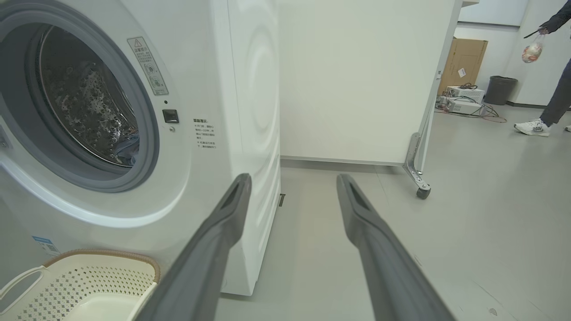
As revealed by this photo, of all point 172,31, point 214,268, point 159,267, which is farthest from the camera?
point 159,267

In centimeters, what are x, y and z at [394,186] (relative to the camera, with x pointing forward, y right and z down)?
(101.3, 51.0, 4.6)

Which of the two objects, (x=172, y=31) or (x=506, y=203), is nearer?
(x=172, y=31)

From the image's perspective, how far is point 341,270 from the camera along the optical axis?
0.635 metres

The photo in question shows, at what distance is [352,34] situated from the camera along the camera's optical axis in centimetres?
79.9

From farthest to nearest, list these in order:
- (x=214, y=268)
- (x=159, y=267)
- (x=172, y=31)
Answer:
(x=159, y=267)
(x=172, y=31)
(x=214, y=268)

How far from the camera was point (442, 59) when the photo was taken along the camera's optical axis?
0.823 meters

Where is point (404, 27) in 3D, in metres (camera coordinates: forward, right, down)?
(0.776, 0.437, -0.545)

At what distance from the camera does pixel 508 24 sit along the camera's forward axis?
8.381ft

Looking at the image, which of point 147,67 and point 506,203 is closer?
point 147,67

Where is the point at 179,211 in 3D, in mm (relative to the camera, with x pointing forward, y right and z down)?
(412, -201, 67)

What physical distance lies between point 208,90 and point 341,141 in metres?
0.804

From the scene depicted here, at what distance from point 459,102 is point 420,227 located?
2249 mm

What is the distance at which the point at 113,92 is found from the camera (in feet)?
1.984

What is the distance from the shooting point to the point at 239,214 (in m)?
0.091

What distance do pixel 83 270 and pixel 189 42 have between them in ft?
1.977

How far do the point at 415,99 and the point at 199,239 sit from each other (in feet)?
3.472

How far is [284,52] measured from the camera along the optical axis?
844 millimetres

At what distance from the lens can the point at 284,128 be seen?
994mm

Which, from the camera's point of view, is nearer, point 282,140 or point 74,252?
point 74,252

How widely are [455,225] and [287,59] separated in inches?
35.36

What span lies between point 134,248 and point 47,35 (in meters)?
0.463

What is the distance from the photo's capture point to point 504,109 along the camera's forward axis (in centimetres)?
239.9
